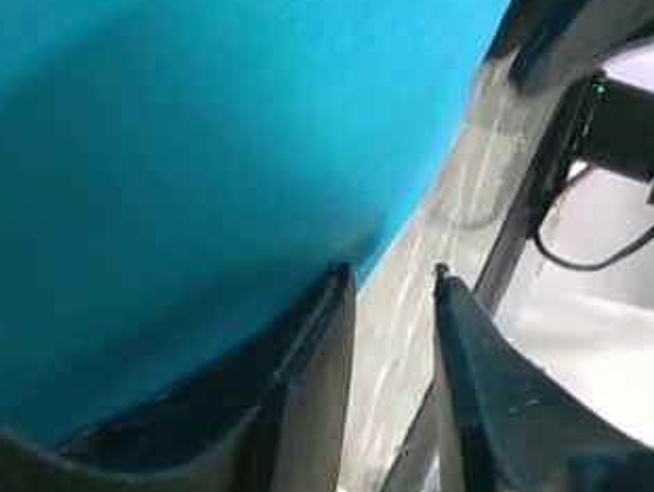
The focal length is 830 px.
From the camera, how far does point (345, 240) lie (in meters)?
0.145

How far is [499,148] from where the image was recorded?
1.038ft

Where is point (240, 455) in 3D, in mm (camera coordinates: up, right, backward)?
(-17, -7, -71)

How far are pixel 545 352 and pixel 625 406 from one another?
0.159 m

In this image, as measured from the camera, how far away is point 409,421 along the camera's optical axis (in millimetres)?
347

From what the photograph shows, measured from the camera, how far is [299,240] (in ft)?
0.426

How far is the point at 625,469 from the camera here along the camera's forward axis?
0.033m

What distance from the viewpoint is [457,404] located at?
8.8 centimetres

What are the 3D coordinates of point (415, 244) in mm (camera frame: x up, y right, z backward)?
(0, 25, -232)

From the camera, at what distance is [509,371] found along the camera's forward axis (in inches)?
3.77

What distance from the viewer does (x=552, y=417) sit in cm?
8.2

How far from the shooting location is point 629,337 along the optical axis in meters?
1.282

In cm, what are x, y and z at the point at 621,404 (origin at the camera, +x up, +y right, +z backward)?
(-26.7, 49.3, -135.0)
